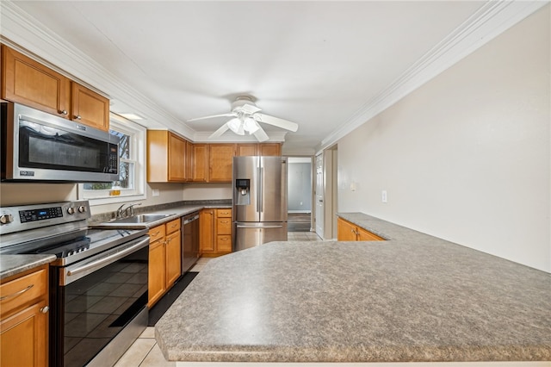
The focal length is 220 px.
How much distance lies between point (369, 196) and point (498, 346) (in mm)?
2304

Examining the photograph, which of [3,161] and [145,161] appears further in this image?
[145,161]

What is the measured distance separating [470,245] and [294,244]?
109cm

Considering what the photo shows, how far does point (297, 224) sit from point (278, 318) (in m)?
6.58

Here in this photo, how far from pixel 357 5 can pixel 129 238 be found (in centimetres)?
223

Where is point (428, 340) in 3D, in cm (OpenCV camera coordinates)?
(37, 38, 53)

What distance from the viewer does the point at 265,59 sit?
174cm

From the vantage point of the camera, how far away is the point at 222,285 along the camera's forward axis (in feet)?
2.67

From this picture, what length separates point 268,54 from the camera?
5.51 feet

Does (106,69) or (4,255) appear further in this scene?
(106,69)

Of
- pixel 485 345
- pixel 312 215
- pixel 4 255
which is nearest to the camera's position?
pixel 485 345

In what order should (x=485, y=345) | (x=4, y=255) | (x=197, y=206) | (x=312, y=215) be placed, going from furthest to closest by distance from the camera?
(x=312, y=215) → (x=197, y=206) → (x=4, y=255) → (x=485, y=345)

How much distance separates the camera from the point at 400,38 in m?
1.49

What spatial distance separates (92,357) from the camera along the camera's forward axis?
139 cm

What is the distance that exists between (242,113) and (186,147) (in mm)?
1905

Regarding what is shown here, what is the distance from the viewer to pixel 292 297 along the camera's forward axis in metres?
0.73

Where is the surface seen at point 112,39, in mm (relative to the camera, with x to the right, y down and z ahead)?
(-1124, -994, 1521)

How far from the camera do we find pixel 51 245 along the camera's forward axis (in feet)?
4.52

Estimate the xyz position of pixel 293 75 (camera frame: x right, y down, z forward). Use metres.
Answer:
(0.16, -0.98, 2.00)

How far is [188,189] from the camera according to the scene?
14.5 ft

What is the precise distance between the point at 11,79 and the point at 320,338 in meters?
2.00

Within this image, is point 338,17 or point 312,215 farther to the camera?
point 312,215

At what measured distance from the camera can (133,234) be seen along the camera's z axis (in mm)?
1817
